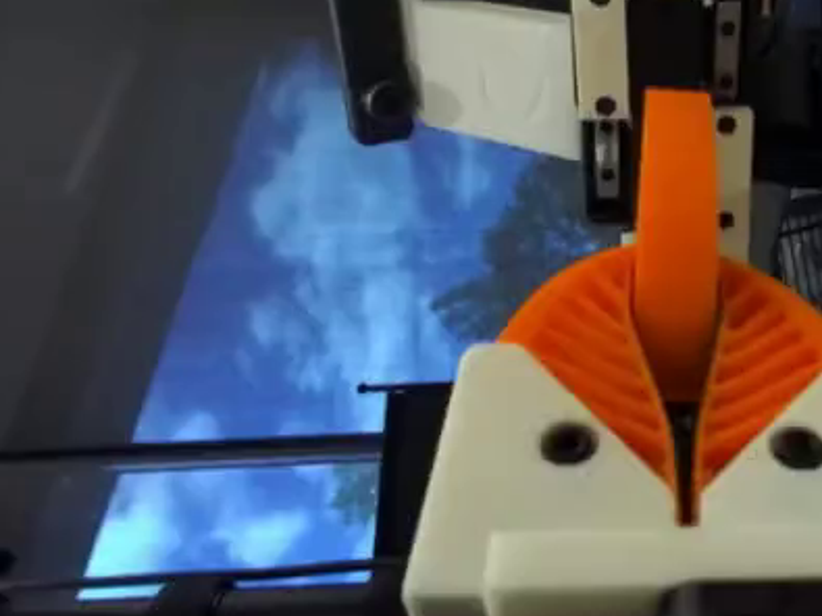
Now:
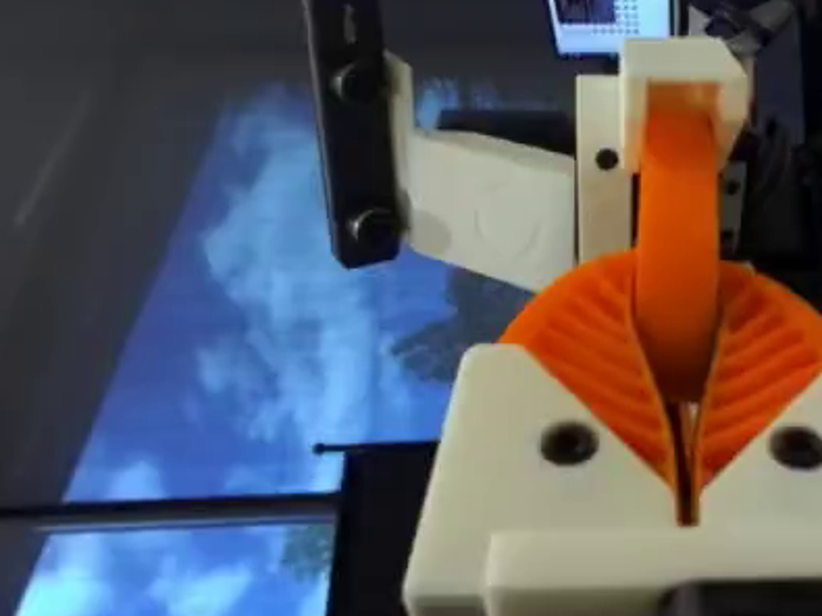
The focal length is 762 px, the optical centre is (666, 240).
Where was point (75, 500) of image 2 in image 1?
[142, 441]
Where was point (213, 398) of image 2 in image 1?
[263, 350]
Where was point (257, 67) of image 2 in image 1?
[290, 26]
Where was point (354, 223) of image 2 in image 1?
[367, 97]
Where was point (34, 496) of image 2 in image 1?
[103, 438]
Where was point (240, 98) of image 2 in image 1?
[276, 57]
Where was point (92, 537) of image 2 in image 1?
[158, 476]
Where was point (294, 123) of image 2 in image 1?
[328, 82]
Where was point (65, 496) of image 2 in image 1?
[132, 437]
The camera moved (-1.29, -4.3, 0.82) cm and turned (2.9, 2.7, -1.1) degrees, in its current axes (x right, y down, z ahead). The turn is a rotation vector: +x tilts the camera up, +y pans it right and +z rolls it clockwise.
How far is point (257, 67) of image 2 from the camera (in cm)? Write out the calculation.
Same point in image 1: (290, 26)
Lens distortion: small
With the camera's turn undone = (290, 26) rotated by (-2.9, -2.7, 1.1) degrees = (254, 55)
Parallax in y = 55 − 67 = -12 px
Pixels from centre = 55 − 240 = -185 px
Depth = (focal length × move down − pixels from centre × move ahead) / parallax = (762 × (-4.3) − (-185) × 0.82) / (-12) = (-3276.6 − (-151.7)) / (-12) = -3124.9 / (-12) = 260.4 cm
